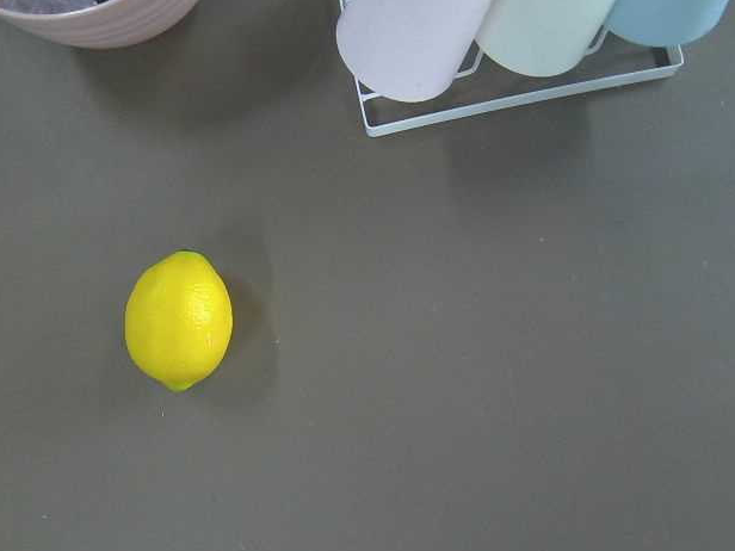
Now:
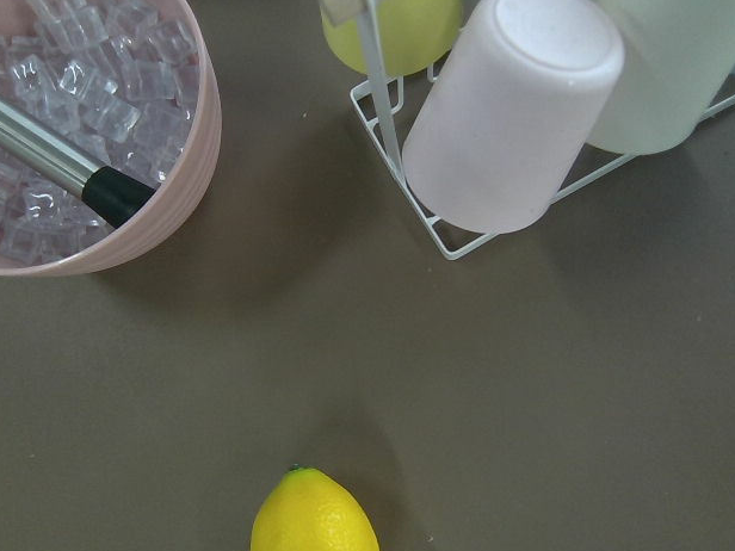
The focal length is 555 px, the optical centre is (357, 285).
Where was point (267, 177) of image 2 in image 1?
[246, 22]
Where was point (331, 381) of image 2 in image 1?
[241, 201]
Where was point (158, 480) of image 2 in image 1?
[79, 236]
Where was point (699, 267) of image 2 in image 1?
[558, 202]
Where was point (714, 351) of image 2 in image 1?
[543, 268]
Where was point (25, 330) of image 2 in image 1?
[6, 87]
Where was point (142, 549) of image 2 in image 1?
[51, 285]
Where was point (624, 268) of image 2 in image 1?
[501, 185]
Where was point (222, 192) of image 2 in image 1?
[204, 23]
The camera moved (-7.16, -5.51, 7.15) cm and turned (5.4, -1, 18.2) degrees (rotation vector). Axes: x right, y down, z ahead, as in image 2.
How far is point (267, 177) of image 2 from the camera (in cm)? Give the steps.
Match in image 1: (246, 22)
Lens distortion: small
Without the rotation = (246, 22) rotated by (-5.4, 1, -18.2) degrees = (194, 127)
Parallax in x = 194 − 267 = -73 px
Pixels from centre = 194 − 357 = -163 px
Depth = (focal length × move right − pixels from centre × move ahead) / parallax = (555 × (-7.16) − (-163) × 7.15) / (-73) = (-3973.8 − (-1165.45)) / (-73) = -2808.35 / (-73) = 38.5 cm
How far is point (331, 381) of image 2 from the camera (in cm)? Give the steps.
Match in image 1: (241, 201)
Lens distortion: small
Without the rotation = (241, 201) rotated by (-5.4, 1, -18.2) degrees = (240, 292)
Parallax in x = 240 − 331 = -91 px
Pixels from centre = 240 − 357 = -117 px
Depth = (focal length × move right − pixels from centre × move ahead) / parallax = (555 × (-7.16) − (-117) × 7.15) / (-91) = (-3973.8 − (-836.55)) / (-91) = -3137.25 / (-91) = 34.5 cm
